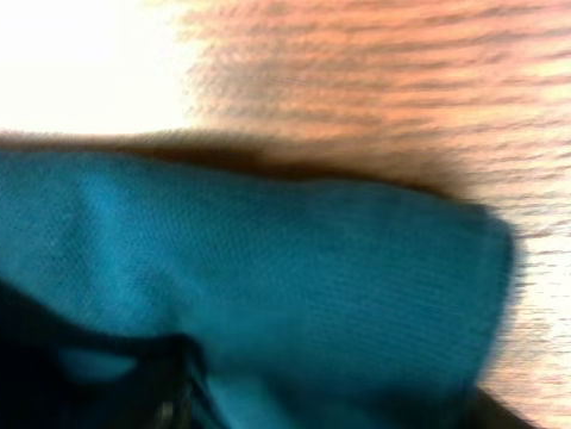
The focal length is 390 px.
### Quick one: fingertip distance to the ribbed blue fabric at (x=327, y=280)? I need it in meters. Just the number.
0.033

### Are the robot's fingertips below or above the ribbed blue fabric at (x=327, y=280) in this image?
below

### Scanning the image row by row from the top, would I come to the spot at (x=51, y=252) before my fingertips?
yes

